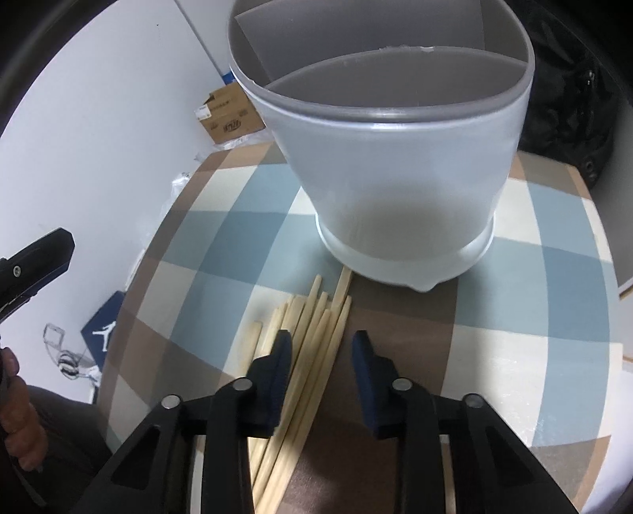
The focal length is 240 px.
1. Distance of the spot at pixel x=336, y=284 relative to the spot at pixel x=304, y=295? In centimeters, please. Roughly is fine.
Roughly 2cm
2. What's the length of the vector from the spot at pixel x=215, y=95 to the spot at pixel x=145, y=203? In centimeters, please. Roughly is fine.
Roughly 57cm
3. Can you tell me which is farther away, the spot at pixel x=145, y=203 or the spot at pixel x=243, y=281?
The spot at pixel x=145, y=203
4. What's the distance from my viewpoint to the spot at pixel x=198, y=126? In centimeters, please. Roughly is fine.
Roughly 86cm
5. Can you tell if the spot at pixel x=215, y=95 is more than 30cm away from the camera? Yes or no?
Yes
